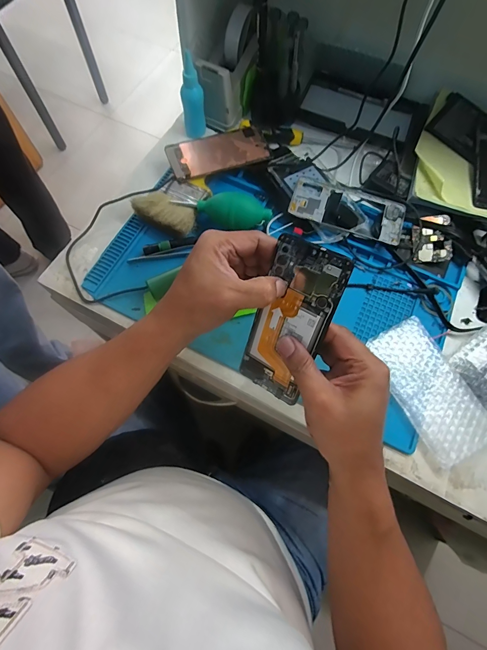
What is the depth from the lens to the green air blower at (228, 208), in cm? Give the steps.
Opposite edges: (170, 202), (261, 202)
Actual span across the view ≈ 12.7 cm
Span in pixels = 261 - 170 = 91 px
Focal length ≈ 330 px
Depth = focal length * actual span / span in pixels = 330 * 12.7 / 91 = 46.1 cm
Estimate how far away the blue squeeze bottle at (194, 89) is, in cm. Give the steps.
Opposite edges: (187, 50), (194, 138)
Actual span across the view ≈ 14.1 cm
Span in pixels = sqrt((194 - 187)^2 + (138 - 50)^2) = 88 px
Depth = focal length * actual span / span in pixels = 330 * 14.1 / 88 = 52.9 cm
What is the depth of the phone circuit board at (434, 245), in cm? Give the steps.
Opposite edges: (411, 244), (452, 244)
Actual span across the view ≈ 5.8 cm
Span in pixels = 452 - 411 = 41 px
Depth = focal length * actual span / span in pixels = 330 * 5.8 / 41 = 46.7 cm
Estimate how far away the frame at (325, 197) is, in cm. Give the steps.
Opposite edges: (292, 194), (402, 228)
Actual span across the view ≈ 17.0 cm
Span in pixels = sqrt((402 - 292)^2 + (228 - 194)^2) = 115 px
Depth = focal length * actual span / span in pixels = 330 * 17.0 / 115 = 48.8 cm
